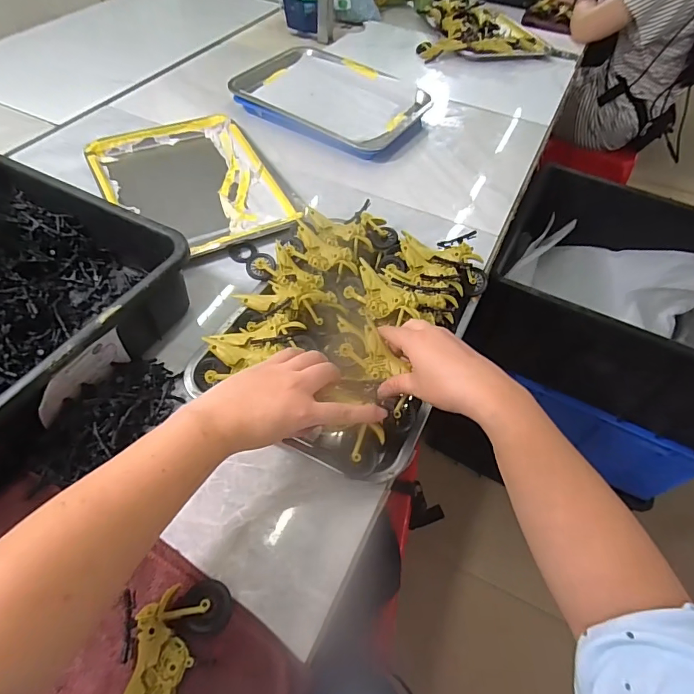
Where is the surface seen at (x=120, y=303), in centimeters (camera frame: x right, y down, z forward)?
(-22.9, -4.4, 45.2)

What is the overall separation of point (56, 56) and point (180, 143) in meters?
0.627

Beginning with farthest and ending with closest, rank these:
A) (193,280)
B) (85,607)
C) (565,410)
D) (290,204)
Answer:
(565,410) > (290,204) > (193,280) > (85,607)

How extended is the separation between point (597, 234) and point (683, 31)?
0.673 meters

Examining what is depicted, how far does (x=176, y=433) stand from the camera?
1.078 ft

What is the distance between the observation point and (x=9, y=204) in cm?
57.6

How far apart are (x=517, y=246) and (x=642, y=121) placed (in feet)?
2.524

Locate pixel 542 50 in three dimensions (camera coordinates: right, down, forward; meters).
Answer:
(0.497, -0.754, 1.137)

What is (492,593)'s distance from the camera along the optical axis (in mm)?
492

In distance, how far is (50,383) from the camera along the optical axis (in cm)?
40.5

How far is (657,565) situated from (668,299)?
83.7 centimetres

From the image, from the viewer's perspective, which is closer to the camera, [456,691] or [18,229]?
[456,691]

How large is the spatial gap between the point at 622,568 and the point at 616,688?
0.075m

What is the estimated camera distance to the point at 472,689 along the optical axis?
461 mm

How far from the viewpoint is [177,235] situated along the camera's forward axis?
517 mm

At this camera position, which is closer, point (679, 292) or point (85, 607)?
point (85, 607)

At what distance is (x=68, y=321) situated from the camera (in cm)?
54.3

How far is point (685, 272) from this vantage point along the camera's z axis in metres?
0.960

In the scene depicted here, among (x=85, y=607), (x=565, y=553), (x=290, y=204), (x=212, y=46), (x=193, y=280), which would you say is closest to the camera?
(x=85, y=607)

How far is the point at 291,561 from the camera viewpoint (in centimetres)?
40.3

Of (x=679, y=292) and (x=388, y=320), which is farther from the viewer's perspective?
(x=679, y=292)

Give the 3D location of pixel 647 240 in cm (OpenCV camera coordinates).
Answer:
(67.6, -24.0, 100.5)

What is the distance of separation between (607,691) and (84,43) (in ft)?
5.345
